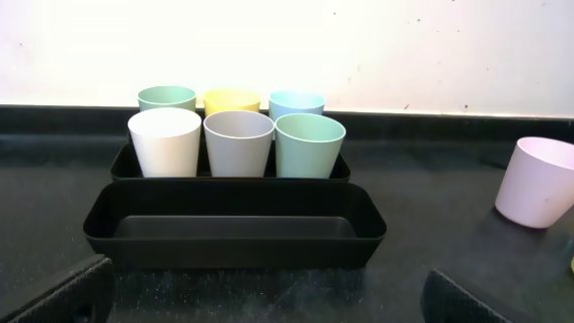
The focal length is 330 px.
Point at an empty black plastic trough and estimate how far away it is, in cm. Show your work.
Position in the image: (233, 250)
Edge pixels: (84, 224), (385, 224)
Apparent size = 385 - 84 = 301 px
Real size ≈ 26.0 cm
Depth = focal length * real size / apparent size = 330 * 26.0 / 301 = 28.5 cm
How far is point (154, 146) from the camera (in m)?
0.320
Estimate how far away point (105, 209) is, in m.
0.312
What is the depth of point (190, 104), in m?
0.396
